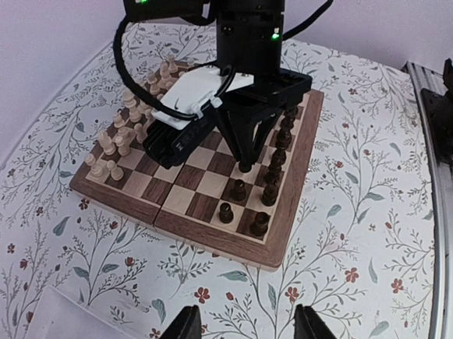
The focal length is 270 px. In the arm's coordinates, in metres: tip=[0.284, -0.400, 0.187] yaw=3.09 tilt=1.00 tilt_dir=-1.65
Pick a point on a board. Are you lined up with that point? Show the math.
Board: pixel (177, 200)
Where the gripper would land if it went straight down: (242, 326)
Offset right in the image ≈ -0.074 m
Offset up in the image ≈ 0.132 m
Image right, in the arm's axes = (cos(yaw), sin(yaw)) = (cos(3.09), sin(3.09)) = (-0.999, 0.052)
Image up, in the arm's axes = (-sin(yaw), cos(yaw)) = (-0.052, -0.999)
Move = offset right × image right + offset up × image up = -0.074 × (-0.999, 0.052) + 0.132 × (-0.052, -0.999) = (0.067, -0.136) m
New position = tip + move = (0.284, -0.400) + (0.067, -0.136) = (0.351, -0.536) m
Length of the move = √(0.067² + (-0.136)²) = 0.152 m
Lined up (within 0.02 m)? 0.152 ≥ 0.02, so no
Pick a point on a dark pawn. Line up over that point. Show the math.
Dark pawn: pixel (226, 214)
Where the gripper would land if it went straight down: (242, 326)
Offset right in the image ≈ -0.018 m
Offset up in the image ≈ 0.110 m
Image right, in the arm's axes = (cos(yaw), sin(yaw)) = (cos(3.09), sin(3.09)) = (-0.999, 0.052)
Image up, in the arm's axes = (-sin(yaw), cos(yaw)) = (-0.052, -0.999)
Move = offset right × image right + offset up × image up = -0.018 × (-0.999, 0.052) + 0.110 × (-0.052, -0.999) = (0.012, -0.111) m
New position = tip + move = (0.284, -0.400) + (0.012, -0.111) = (0.296, -0.511) m
Length of the move = √(0.012² + (-0.111)²) = 0.112 m
Lined up already (within 0.02 m)? 0.112 ≥ 0.02, so no
